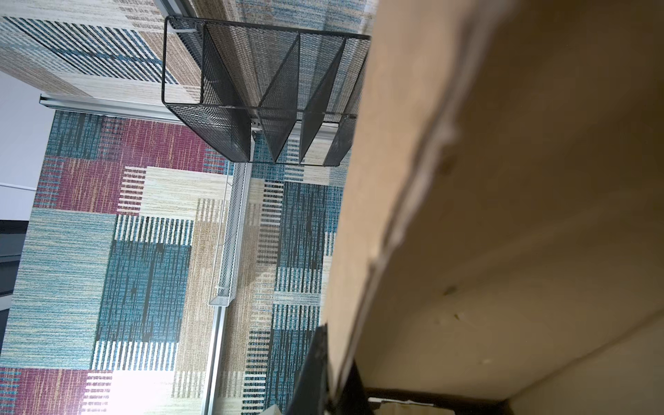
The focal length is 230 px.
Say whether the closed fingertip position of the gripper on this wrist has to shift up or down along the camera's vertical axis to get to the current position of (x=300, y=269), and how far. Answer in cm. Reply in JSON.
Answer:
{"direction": "down", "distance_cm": 14.0}

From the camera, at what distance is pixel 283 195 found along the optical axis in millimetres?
748

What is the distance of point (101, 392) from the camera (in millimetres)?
629

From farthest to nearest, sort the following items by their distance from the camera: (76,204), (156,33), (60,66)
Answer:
1. (76,204)
2. (60,66)
3. (156,33)

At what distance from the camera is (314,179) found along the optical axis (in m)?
0.76

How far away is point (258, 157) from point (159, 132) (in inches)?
12.09

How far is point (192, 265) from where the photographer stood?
27.26 inches

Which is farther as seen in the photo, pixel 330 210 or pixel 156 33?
pixel 330 210

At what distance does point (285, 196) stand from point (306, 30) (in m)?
0.47

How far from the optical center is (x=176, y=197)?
709 mm

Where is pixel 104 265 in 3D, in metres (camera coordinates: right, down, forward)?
(-0.638, 0.163, 0.665)

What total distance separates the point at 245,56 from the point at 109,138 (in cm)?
54.4

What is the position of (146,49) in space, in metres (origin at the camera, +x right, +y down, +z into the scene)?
(-0.368, -0.293, 0.471)

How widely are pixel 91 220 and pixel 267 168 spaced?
20.41 inches

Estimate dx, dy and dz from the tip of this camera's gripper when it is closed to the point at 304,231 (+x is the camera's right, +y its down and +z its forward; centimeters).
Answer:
(-7.6, 2.8, 64.8)

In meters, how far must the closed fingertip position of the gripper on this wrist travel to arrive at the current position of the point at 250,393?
0.78

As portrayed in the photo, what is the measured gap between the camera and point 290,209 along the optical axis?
0.74 meters

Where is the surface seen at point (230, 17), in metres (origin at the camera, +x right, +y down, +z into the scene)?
(-0.168, -0.302, 0.401)

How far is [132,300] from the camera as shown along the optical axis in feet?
2.17

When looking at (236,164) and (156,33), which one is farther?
(236,164)

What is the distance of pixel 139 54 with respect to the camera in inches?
19.12

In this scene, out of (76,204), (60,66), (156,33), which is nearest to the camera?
(156,33)

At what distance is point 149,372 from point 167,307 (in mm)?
165

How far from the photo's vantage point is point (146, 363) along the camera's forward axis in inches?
25.54

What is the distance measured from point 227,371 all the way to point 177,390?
0.14m

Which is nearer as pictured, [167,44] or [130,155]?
[167,44]
